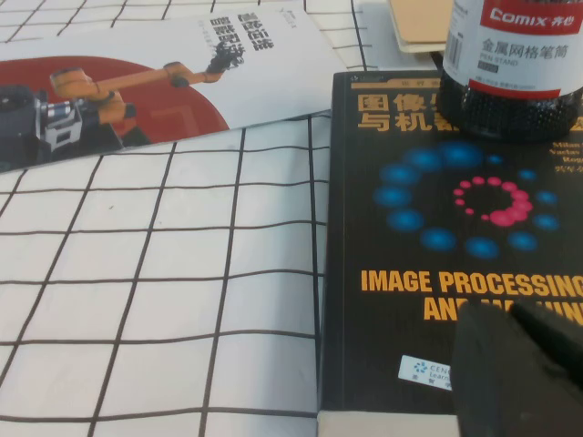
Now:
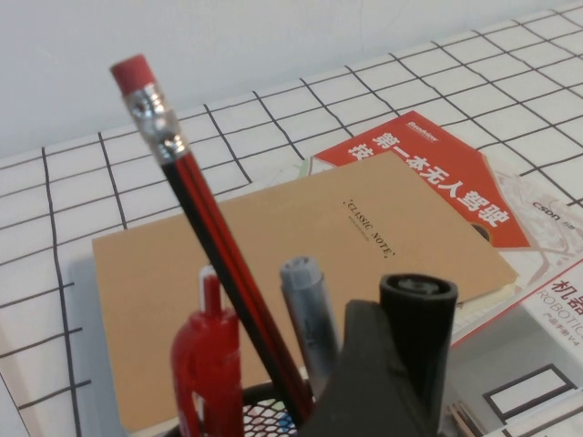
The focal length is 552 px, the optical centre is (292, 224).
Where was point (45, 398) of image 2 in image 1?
[343, 47]
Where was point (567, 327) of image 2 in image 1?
out of view
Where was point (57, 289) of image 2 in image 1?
[351, 12]
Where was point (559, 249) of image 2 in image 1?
out of view
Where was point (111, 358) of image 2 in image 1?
[396, 20]
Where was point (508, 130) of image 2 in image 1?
out of view
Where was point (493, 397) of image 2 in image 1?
out of view
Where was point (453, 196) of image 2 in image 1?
out of view
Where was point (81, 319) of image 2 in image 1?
[366, 24]
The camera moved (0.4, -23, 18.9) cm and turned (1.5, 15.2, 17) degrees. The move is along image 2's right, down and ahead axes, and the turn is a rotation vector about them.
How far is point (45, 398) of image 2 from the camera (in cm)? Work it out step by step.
In image 1: (343, 47)
Lens distortion: small
Without the rotation = (343, 47) rotated by (-1.5, -15.2, -17) degrees = (145, 73)
Parallax in y = 73 − 398 = -325 px
Pixels from centre = 73 − 224 = -151 px
Depth = (focal length × move down − pixels from centre × move ahead) ÷ parallax = (552 × (-23) − (-151) × 18.9) ÷ (-325) = (-12696 − (-2853.9)) ÷ (-325) = -9842.1 ÷ (-325) = 30.3 cm
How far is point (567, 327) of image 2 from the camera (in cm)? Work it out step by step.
In image 1: out of view, so can't triangulate
Depth by eye ≈ 30.2 cm
